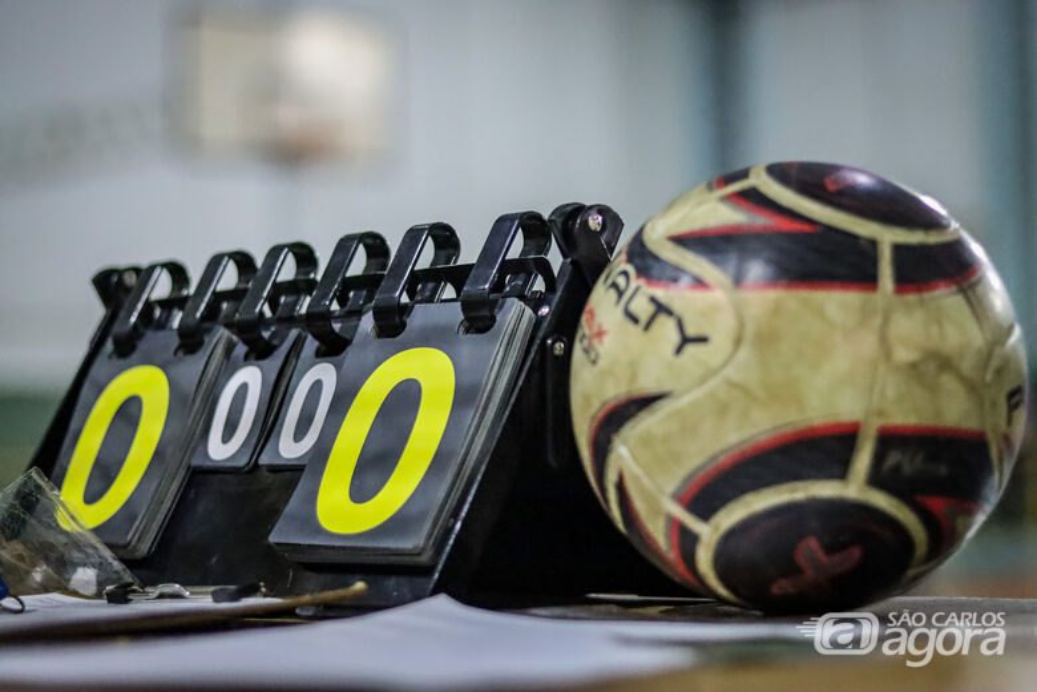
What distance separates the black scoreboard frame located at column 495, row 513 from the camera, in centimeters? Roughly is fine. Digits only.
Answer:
103
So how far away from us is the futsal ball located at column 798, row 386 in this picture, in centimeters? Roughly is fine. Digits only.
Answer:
93
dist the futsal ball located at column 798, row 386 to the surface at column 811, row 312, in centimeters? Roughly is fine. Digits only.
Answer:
3
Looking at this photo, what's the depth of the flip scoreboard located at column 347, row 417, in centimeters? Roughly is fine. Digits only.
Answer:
110
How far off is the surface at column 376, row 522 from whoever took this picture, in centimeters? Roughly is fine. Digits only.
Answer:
103
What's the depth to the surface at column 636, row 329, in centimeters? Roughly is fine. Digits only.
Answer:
96
